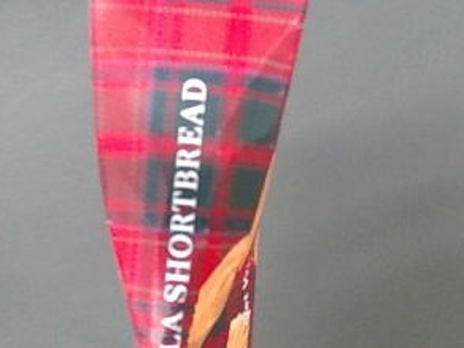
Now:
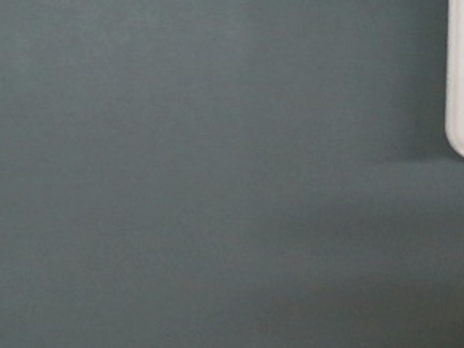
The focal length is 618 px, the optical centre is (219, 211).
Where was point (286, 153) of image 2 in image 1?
[414, 118]
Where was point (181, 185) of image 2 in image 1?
[313, 178]
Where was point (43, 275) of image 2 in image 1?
hidden
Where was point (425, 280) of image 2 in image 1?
out of view
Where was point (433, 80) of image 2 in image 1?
out of view
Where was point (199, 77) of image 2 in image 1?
[308, 61]
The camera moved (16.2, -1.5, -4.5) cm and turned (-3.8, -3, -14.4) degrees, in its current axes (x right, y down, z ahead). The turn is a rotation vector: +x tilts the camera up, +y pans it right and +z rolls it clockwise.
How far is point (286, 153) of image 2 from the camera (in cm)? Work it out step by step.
Same point in image 1: (414, 118)
Lens distortion: small
With the camera's turn undone = (414, 118) rotated by (3.8, 3, 14.4) degrees = (475, 131)
Disparity in x = 475 - 286 = 189 px
Pixels from centre = 475 - 219 = 256 px
Depth = (focal length * move right - pixels from centre * move ahead) / disparity = (618 * 16.2 - 256 * (-4.5)) / 189 = (10011.6 - (-1152)) / 189 = 11163.6 / 189 = 59.1 cm
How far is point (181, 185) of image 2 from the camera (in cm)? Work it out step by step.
Same point in image 1: (313, 178)
Lens distortion: small
With the camera's turn undone = (313, 178) rotated by (3.8, 3, 14.4) degrees = (357, 166)
Disparity in x = 357 - 181 = 176 px
Pixels from centre = 357 - 219 = 138 px
Depth = (focal length * move right - pixels from centre * move ahead) / disparity = (618 * 16.2 - 138 * (-4.5)) / 176 = (10011.6 - (-621)) / 176 = 10632.6 / 176 = 60.4 cm
